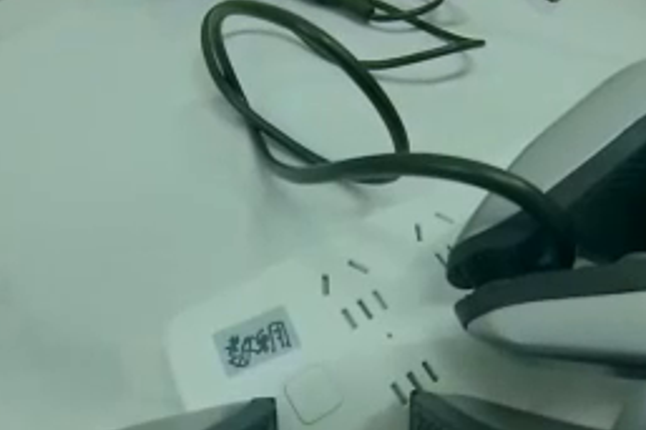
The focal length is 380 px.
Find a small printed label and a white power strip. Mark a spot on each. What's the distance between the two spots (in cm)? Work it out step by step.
Small printed label: pixel (255, 348), depth ≈ 11.8 cm
White power strip: pixel (305, 338), depth ≈ 12.1 cm
Offset in the image plane ≈ 1.6 cm
Depth offset = 12.1 - 11.8 = 0.3 cm
Distance = √(offset in the image plane² + depth offset²) = √(1.6² + 0.3²) = 1.6 cm
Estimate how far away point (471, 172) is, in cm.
9.5
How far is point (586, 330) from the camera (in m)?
0.076
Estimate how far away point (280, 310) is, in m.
0.124
